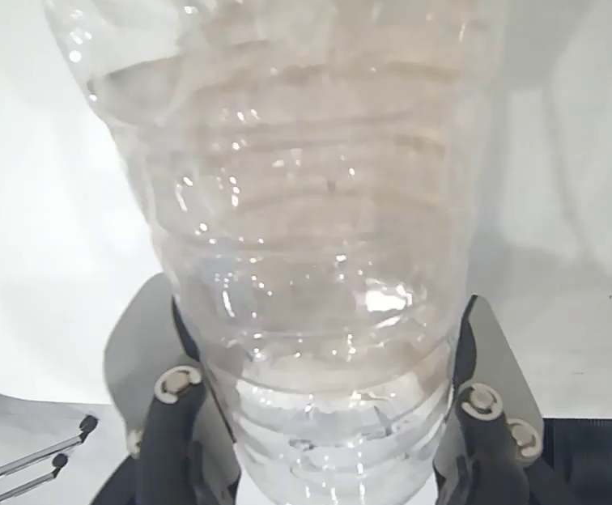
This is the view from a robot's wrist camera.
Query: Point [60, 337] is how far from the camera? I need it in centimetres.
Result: About 17.1 centimetres
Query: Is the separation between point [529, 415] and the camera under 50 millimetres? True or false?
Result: False
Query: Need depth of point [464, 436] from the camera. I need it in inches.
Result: About 3.0 inches
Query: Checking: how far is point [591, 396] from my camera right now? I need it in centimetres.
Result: About 14.9 centimetres
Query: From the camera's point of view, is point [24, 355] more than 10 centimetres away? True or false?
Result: True
